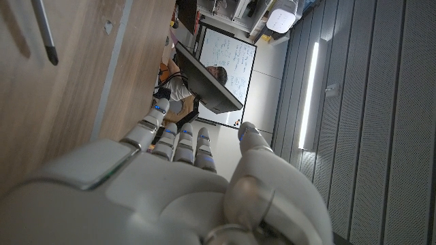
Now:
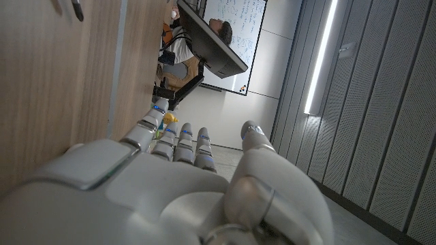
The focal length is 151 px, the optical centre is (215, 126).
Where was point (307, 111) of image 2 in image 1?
[301, 146]
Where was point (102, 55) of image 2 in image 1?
[82, 98]
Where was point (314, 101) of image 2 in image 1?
[307, 135]
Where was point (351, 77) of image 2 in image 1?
[340, 114]
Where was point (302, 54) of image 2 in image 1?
[292, 92]
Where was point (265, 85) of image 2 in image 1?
[258, 120]
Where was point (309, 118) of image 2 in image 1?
[304, 152]
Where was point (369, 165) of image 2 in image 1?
[373, 205]
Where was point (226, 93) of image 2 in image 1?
[221, 127]
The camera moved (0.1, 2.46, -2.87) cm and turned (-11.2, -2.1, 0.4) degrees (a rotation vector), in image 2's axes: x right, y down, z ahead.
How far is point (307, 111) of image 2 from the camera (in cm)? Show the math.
Match in image 1: (301, 146)
Lens distortion: small
Corrected for the turn = (301, 146) rotated by (11.2, 2.1, -0.4) degrees = (308, 116)
Parallax in y = 116 - 111 = 5 px, too small to triangulate
Depth: about 170.6 cm
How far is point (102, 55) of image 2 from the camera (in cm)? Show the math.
Match in image 1: (82, 98)
Lens distortion: small, but non-square pixels can throw off triangulation
Depth: about 21.1 cm
